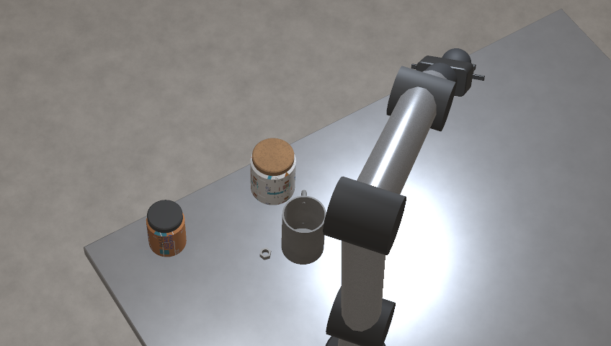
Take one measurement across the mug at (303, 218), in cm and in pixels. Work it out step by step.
Physical size: about 13.8 cm
Opposite edges: (301, 264), (305, 190)
Apparent size = sqrt((305 - 301)^2 + (264 - 190)^2) = 74 px
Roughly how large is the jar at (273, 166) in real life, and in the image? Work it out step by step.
Physical size: about 13.1 cm
Opposite edges: (273, 138), (273, 205)
Apparent size = 205 - 138 = 67 px
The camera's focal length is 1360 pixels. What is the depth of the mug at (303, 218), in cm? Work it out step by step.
Distance = focal length * physical size / apparent size = 1360 * 13.8 / 74 = 253.6 cm
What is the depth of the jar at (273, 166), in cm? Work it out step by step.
Distance = focal length * physical size / apparent size = 1360 * 13.1 / 67 = 265.9 cm
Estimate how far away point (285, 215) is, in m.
2.493
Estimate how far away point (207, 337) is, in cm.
244.1
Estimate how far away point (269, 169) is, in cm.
251.2
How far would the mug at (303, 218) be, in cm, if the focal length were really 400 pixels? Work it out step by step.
Distance = focal length * physical size / apparent size = 400 * 13.8 / 74 = 74.6 cm
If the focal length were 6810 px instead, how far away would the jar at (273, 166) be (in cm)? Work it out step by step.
Distance = focal length * physical size / apparent size = 6810 * 13.1 / 67 = 1331.5 cm
